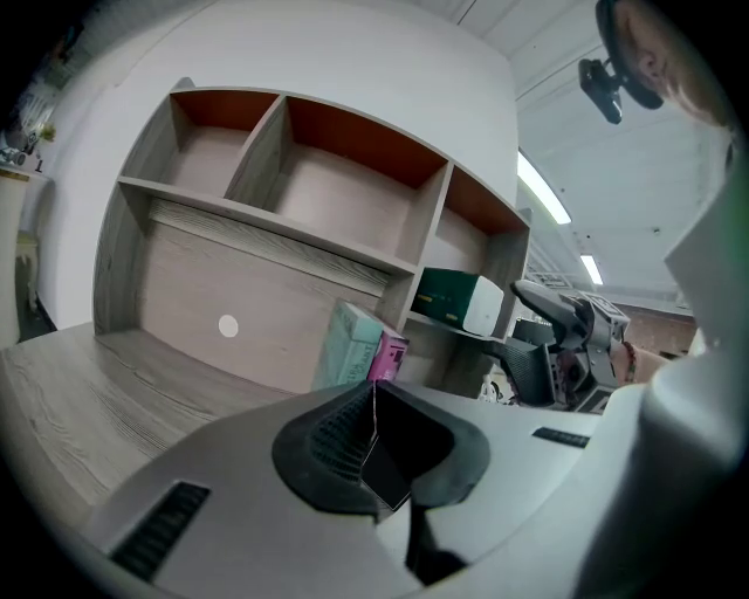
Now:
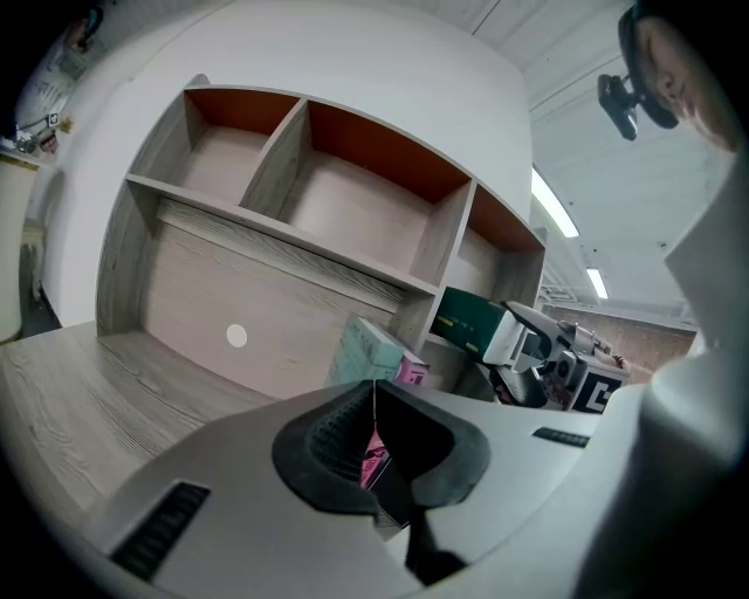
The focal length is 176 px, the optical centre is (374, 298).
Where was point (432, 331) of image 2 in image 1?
[413, 309]
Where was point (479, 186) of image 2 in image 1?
[456, 168]
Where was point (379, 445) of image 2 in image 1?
hidden
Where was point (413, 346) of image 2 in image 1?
[396, 325]
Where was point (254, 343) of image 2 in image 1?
[245, 332]
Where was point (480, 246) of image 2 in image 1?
[465, 229]
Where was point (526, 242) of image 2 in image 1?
[509, 222]
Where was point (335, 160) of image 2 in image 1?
[316, 152]
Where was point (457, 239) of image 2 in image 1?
[434, 218]
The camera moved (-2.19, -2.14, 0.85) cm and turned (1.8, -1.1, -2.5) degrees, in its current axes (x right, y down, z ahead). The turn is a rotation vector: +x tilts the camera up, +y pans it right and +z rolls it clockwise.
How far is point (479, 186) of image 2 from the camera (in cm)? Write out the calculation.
Same point in image 1: (456, 168)
Lens distortion: too large to triangulate
Estimated depth ≈ 25.0 cm
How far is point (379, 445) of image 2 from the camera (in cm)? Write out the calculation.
Same point in image 1: hidden, so can't triangulate
Estimated depth ≈ 20.1 cm
